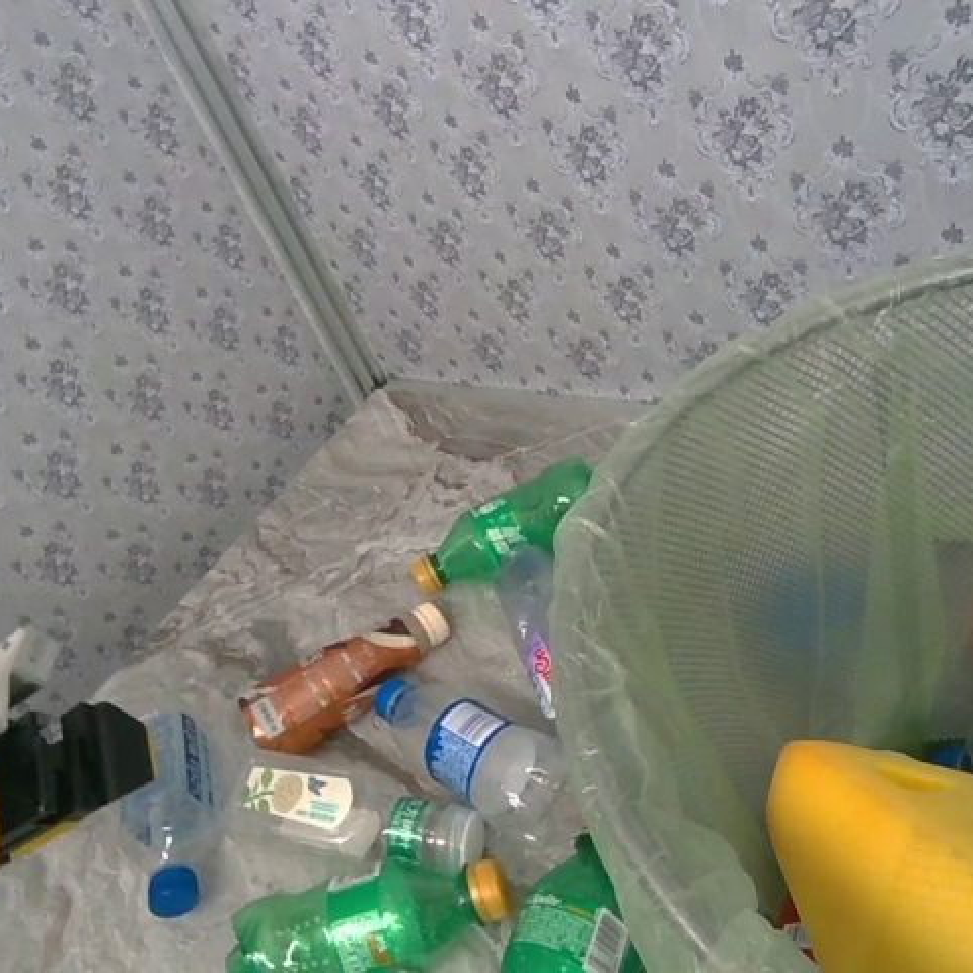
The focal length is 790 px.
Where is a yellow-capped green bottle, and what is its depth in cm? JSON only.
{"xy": [392, 917], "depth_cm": 41.6}
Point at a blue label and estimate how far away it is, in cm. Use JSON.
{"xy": [463, 730], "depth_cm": 47.9}
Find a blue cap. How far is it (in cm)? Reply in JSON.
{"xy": [175, 886], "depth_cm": 51.5}
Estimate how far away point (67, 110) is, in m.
0.702
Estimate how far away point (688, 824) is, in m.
0.188
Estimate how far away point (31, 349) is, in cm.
71.5
